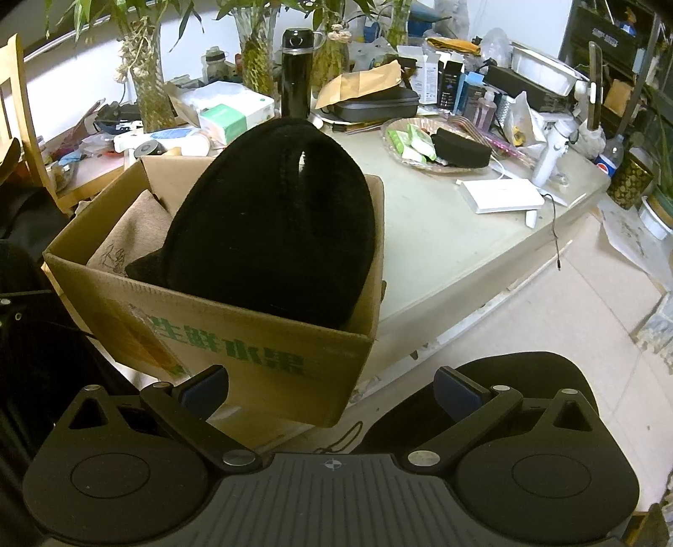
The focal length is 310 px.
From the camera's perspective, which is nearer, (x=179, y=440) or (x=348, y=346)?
(x=179, y=440)

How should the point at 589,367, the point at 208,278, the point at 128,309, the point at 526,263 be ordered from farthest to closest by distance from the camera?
1. the point at 589,367
2. the point at 526,263
3. the point at 128,309
4. the point at 208,278

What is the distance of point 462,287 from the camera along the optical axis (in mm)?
449

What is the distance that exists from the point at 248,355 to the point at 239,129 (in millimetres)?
513

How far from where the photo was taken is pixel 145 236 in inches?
9.54

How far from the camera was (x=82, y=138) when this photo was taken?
2.383 feet

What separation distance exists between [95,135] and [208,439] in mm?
1042

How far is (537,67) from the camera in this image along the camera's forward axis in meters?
0.58

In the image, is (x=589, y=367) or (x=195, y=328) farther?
(x=589, y=367)

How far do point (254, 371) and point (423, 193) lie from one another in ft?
1.49

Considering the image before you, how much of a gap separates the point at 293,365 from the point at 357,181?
0.11 meters

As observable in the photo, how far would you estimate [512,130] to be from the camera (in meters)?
0.63

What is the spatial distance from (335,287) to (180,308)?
0.09 metres

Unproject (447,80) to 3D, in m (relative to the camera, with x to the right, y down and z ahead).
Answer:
(0.322, -0.598, 0.701)

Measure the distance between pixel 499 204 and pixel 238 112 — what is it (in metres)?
0.52

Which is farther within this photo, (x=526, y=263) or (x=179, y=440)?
(x=526, y=263)

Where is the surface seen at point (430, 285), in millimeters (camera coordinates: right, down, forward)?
(133, -11, 415)

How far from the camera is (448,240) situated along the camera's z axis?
1.534 ft

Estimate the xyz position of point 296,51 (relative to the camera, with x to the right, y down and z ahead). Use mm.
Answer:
(-71, -471, 483)

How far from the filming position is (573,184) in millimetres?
650

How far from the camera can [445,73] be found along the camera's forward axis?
2.245ft

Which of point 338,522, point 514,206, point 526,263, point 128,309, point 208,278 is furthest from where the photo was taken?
point 526,263

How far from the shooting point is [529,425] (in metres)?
0.07
